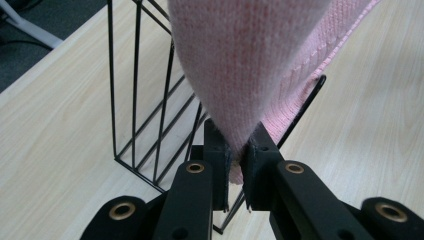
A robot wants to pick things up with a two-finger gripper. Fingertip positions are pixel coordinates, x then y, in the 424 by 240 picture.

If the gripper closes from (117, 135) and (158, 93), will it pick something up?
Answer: Yes

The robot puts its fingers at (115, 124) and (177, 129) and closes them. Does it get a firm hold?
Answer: Yes

